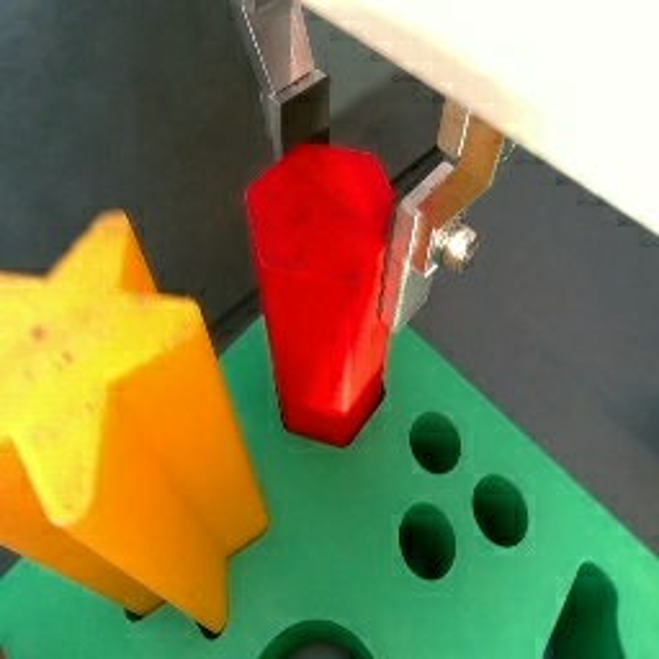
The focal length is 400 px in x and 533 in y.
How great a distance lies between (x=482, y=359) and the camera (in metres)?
0.25

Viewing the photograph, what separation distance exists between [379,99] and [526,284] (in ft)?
0.48

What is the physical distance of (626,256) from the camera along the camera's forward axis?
11.25 inches

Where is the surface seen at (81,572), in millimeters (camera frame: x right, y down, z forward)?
(-64, 48, 107)

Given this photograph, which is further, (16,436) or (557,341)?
(557,341)

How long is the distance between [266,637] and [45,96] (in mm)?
223

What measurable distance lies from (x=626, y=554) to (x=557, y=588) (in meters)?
0.03

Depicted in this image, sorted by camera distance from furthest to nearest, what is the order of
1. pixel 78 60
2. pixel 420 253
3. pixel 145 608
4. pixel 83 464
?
pixel 78 60 > pixel 145 608 > pixel 420 253 > pixel 83 464

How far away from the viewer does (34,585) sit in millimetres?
151

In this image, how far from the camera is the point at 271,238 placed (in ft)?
0.41

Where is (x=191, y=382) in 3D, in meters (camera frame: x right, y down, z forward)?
(-0.027, 0.008, 0.085)

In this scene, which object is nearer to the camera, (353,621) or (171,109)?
(353,621)

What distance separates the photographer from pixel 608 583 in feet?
0.49

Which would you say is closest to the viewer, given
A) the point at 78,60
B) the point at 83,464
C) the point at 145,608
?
the point at 83,464

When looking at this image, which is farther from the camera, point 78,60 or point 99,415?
point 78,60

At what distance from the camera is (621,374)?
9.58 inches

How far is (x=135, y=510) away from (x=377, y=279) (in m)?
0.08

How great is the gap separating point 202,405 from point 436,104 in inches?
12.19

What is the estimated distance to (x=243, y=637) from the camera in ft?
0.47

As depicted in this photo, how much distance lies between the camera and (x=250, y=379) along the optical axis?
0.19 metres

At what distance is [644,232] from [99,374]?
36.3 centimetres

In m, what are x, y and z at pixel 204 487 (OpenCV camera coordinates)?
(-0.033, 0.033, 0.113)

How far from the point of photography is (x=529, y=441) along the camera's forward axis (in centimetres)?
17.3
